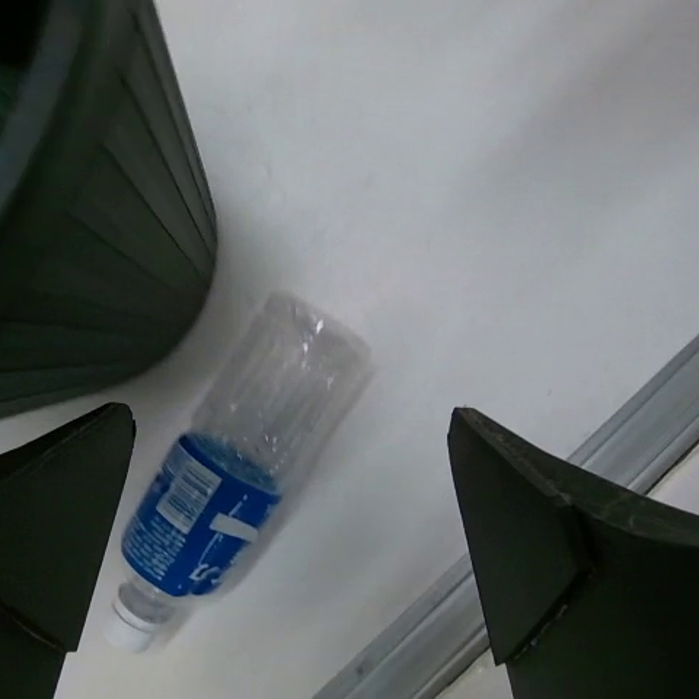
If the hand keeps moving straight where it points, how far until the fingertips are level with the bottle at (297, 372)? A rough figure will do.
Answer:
13 cm.
